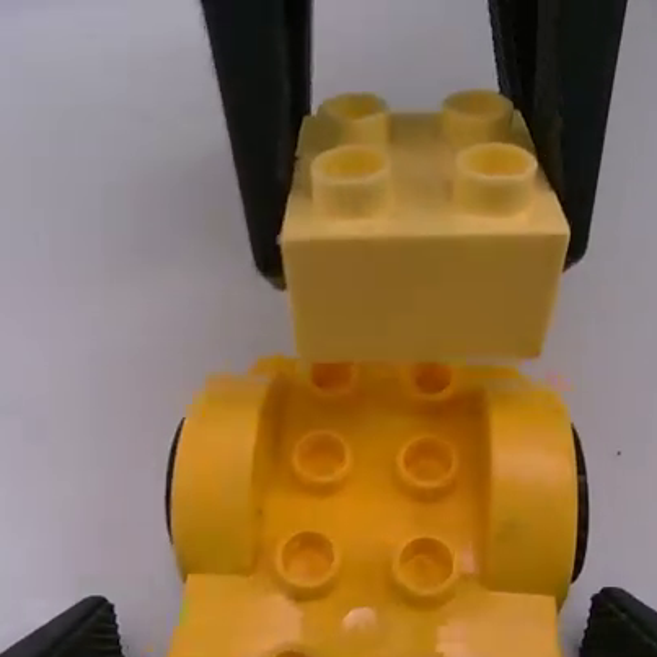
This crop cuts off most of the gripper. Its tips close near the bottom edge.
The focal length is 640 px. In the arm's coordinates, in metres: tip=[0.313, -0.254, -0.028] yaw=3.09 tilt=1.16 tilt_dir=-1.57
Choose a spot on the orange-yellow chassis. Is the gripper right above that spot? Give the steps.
Orange-yellow chassis: pixel (361, 604)
Going straight down, the gripper lands at: (353, 628)
Gap right in the image ≈ 0.002 m
Gap up in the image ≈ 0.000 m
Image right, in the arm's axes = (cos(yaw), sin(yaw)) = (cos(3.09), sin(3.09)) = (-0.999, 0.052)
Image up, in the arm's axes = (-sin(yaw), cos(yaw)) = (-0.052, -0.999)
Move = gap right × image right + gap up × image up = 0.002 × (-0.999, 0.052) + 0.000 × (-0.052, -0.999) = (-0.002, 0.000) m
Goal = tip + move = (0.313, -0.254) + (-0.002, 0.000) = (0.311, -0.254) m
Distance to move = √((-0.002)² + 0.000²) = 0.002 m
Lined up (within 0.02 m)? 0.002 < 0.02, so yes
